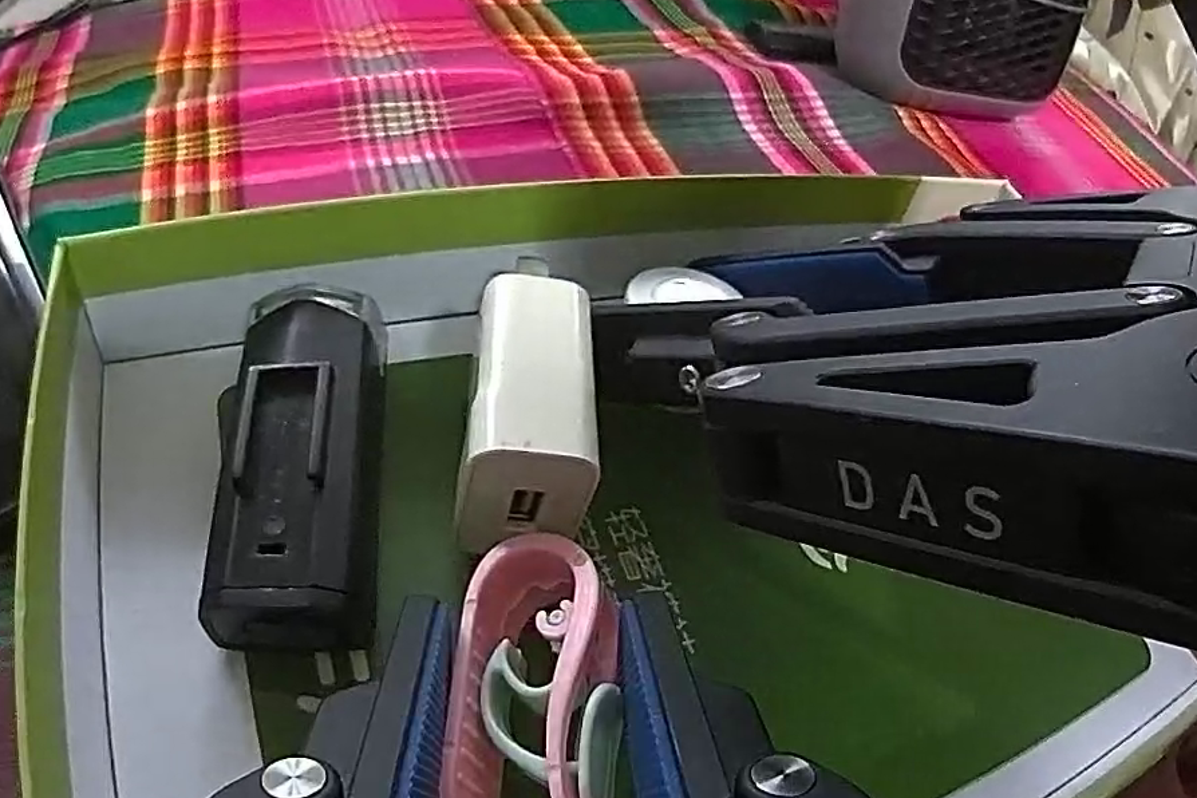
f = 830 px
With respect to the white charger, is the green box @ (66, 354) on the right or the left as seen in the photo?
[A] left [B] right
A

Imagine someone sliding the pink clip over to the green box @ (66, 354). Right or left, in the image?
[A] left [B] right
A

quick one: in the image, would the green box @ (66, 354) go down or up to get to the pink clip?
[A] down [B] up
A

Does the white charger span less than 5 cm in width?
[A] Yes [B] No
A

